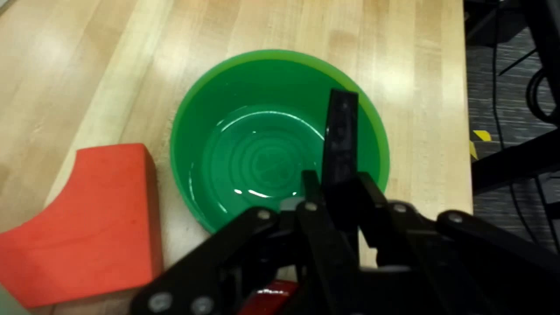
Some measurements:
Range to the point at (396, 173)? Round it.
24 cm
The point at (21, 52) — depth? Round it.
23 cm
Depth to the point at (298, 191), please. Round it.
21 cm
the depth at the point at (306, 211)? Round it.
12 cm
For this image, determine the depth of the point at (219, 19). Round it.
27 cm
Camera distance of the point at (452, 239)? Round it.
11 cm
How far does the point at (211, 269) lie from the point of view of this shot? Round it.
9 cm
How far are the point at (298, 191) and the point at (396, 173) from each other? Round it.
8 cm
